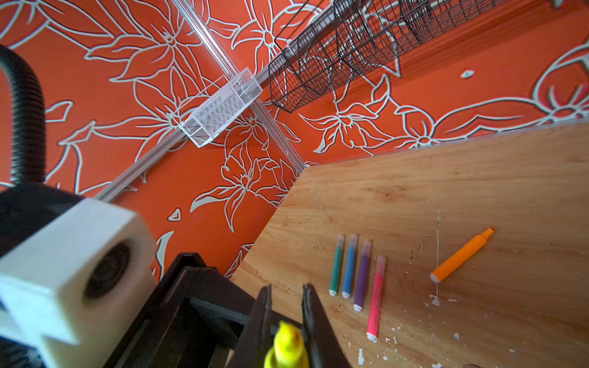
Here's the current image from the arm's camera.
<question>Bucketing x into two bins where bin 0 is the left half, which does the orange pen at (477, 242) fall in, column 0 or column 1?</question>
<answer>column 1</answer>
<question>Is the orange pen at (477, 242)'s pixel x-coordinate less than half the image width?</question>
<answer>no</answer>
